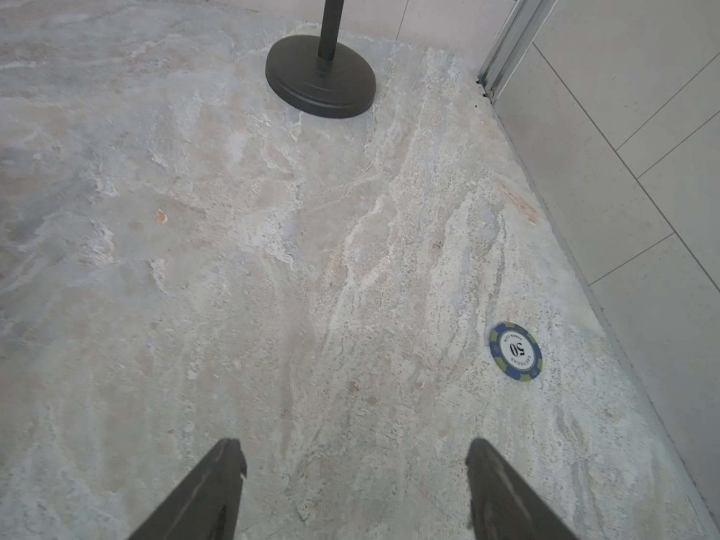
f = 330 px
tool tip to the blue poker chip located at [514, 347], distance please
18.9 centimetres
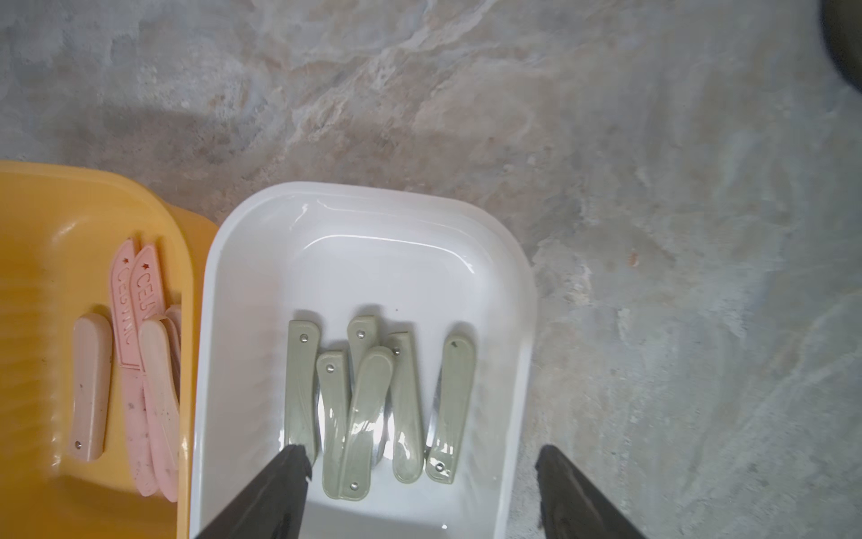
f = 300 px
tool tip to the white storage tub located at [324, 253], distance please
15.4 centimetres
